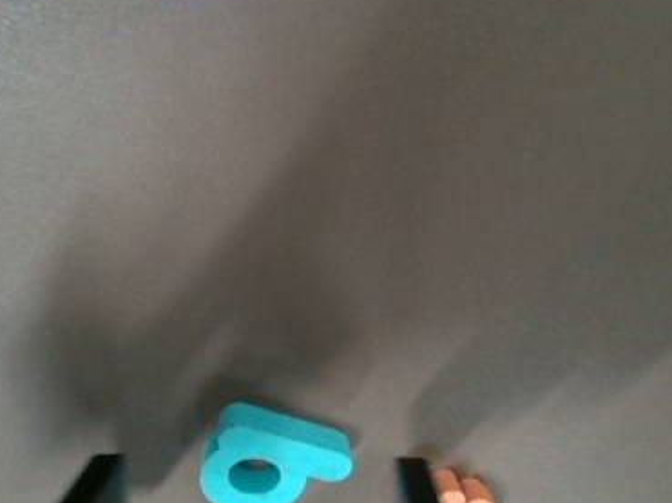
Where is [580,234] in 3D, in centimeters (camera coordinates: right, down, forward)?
(5.2, -0.4, 15.1)

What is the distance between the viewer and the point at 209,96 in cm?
12.7

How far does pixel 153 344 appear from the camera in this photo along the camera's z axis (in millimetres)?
148

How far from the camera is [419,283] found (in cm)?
15.1

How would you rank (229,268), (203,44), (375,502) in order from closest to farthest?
(203,44), (229,268), (375,502)

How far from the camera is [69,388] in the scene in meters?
0.150

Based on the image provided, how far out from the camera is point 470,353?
0.161 meters

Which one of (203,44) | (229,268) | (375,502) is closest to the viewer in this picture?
(203,44)

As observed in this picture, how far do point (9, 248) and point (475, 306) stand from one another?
0.097 meters

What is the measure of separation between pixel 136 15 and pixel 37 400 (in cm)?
8.5

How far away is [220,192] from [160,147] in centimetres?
1.4

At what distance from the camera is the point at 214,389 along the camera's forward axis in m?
0.155

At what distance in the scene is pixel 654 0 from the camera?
131 mm

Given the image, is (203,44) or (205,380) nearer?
(203,44)

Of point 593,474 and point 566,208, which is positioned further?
point 593,474

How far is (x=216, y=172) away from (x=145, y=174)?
0.044 ft

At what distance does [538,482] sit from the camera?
182 millimetres

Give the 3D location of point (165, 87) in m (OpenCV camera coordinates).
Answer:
(-0.031, -0.030, 0.125)

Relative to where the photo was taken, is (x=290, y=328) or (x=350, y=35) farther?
(x=290, y=328)

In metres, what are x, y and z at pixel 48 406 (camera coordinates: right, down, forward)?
(-0.063, 0.034, 0.151)

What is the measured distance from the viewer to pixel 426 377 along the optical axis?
0.533ft

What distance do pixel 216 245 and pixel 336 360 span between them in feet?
0.127
